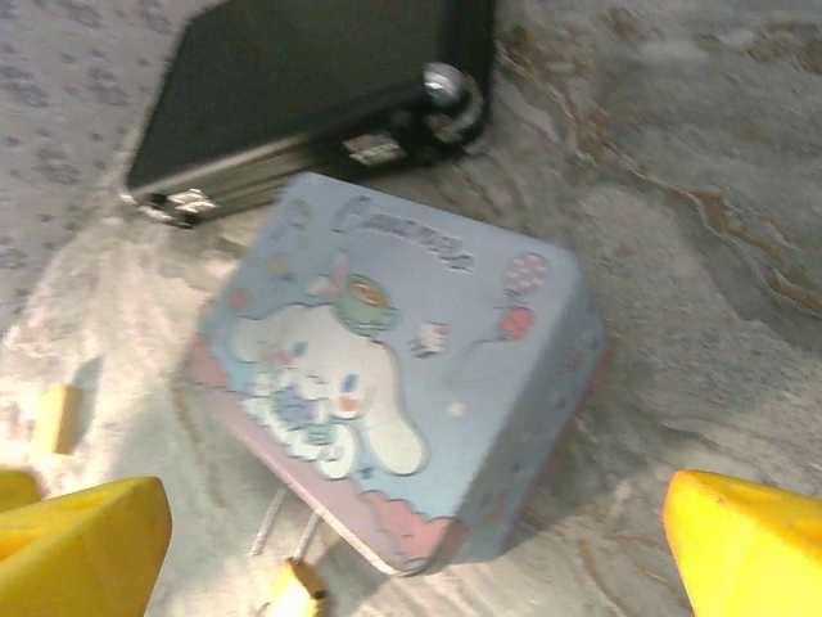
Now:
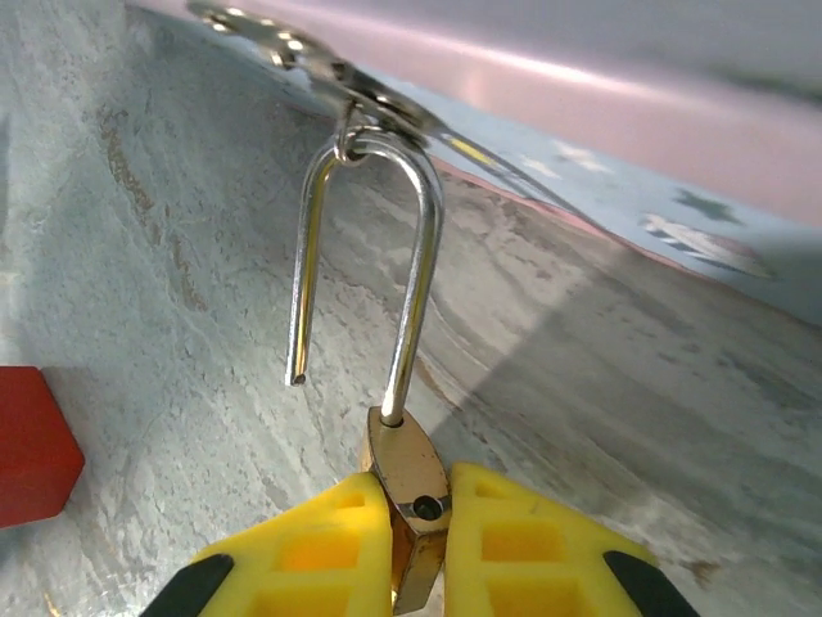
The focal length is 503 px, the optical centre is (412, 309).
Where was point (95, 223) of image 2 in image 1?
[160, 442]
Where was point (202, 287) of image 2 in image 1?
[226, 494]
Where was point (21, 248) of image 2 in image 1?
[100, 447]
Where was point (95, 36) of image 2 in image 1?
[174, 327]
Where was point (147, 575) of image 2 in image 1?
out of view
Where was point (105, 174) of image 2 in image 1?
[171, 414]
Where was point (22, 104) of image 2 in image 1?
[115, 351]
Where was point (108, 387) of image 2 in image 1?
hidden
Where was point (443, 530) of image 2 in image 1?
on the gripper
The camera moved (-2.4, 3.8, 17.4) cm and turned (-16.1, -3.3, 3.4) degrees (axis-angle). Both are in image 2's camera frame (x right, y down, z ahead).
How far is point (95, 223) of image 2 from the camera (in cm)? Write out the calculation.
In image 1: (160, 442)
Lens distortion: small
With the camera's turn undone = (160, 442) rotated by (16.1, 3.3, -3.4) degrees = (207, 309)
Parallax in x = 207 - 95 = 112 px
Pixels from centre = 207 - 412 = -205 px
Depth = (focal length * move right - pixels from centre * move ahead) / parallax = (503 * (-2.4) - (-205) * 17.4) / 112 = (-1207.2 - (-3567)) / 112 = 2359.8 / 112 = 21.1 cm
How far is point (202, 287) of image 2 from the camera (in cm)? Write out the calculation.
In image 1: (226, 494)
Lens distortion: small
With the camera's turn undone = (226, 494) rotated by (16.1, 3.3, -3.4) degrees = (275, 352)
Parallax in x = 275 - 202 = 73 px
Pixels from centre = 275 - 412 = -137 px
Depth = (focal length * move right - pixels from centre * move ahead) / parallax = (503 * (-2.4) - (-137) * 17.4) / 73 = (-1207.2 - (-2383.8)) / 73 = 1176.6 / 73 = 16.1 cm
